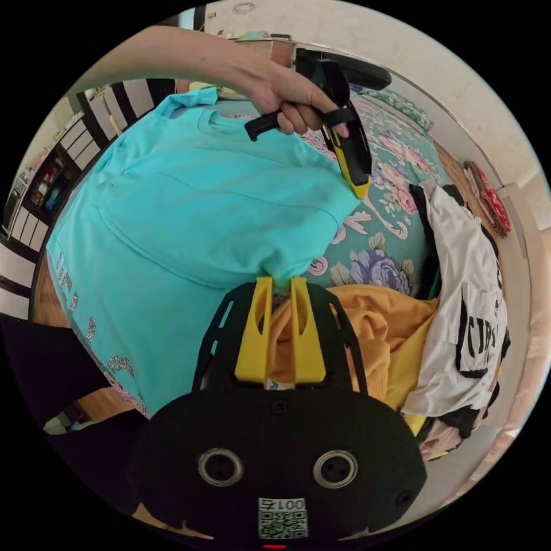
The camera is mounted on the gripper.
The z-distance from the camera to the point at 166,388 is 14.4 cm.
The z-distance from the camera to the point at 225,365 is 6.2 cm.
The z-distance from the camera to the point at 352,316 is 16.7 cm.
The z-distance from the camera to the point at 305,346 is 7.1 cm.
The z-distance from the camera to the point at 351,313 is 16.9 cm.
The z-distance from the camera to the point at 163,246 is 18.2 cm.
A string stretched from the point at 163,246 to the point at 225,365 would measure 19.4 cm.
The point at 352,316 lies at a distance from the point at 344,241 of about 11.3 cm.
